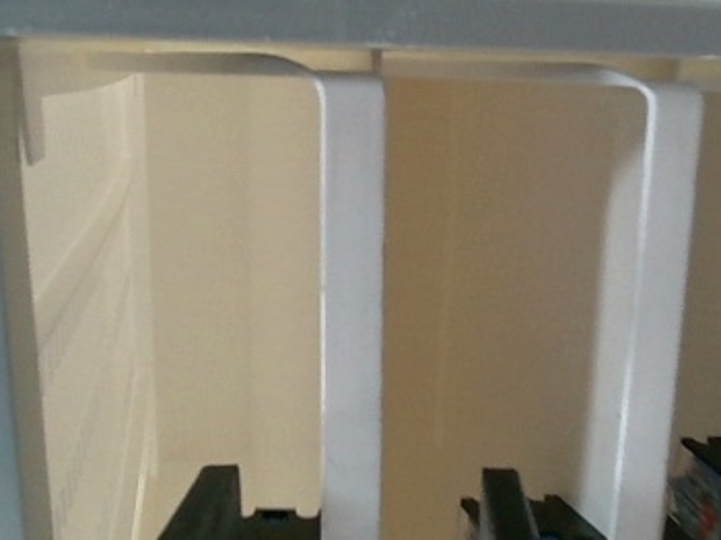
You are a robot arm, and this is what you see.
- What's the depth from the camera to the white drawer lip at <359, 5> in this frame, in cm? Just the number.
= 12.9
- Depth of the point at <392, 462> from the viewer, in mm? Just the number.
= 267
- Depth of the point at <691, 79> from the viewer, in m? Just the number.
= 0.156
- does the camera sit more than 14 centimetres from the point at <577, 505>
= yes
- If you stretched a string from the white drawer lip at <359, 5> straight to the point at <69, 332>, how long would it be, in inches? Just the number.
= 4.2
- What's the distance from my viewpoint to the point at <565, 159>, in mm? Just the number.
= 190
